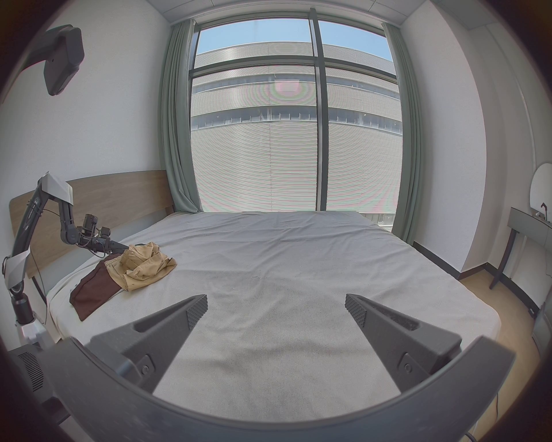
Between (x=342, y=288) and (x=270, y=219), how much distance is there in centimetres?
85.4

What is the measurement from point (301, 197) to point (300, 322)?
133.9 cm

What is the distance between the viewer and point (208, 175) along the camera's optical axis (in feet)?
4.746

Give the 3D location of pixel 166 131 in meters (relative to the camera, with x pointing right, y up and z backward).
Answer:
(-1.094, 0.895, -1.147)

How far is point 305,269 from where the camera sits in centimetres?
56.7

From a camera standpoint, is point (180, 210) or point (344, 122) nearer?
point (344, 122)

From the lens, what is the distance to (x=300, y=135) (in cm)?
137.4

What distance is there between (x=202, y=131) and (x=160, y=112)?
557mm

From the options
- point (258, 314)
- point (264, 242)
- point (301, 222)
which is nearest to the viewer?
point (258, 314)

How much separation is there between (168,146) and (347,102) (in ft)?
6.101

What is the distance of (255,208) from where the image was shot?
1.571 m

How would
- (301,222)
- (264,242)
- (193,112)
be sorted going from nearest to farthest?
(264,242)
(301,222)
(193,112)

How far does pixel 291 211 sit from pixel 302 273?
0.955m

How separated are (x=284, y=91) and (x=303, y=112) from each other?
0.307m

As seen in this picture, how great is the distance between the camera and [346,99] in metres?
1.152

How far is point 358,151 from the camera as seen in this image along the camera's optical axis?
129.5 cm

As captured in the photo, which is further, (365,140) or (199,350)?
(365,140)

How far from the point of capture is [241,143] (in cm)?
137.3

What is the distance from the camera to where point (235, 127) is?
1.322 metres

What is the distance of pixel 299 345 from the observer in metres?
0.281

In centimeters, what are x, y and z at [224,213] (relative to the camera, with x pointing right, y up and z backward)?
(-49.5, 7.1, -139.7)

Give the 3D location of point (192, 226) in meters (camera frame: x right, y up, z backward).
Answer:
(-0.637, -0.042, -1.048)

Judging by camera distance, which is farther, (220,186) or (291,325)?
(220,186)
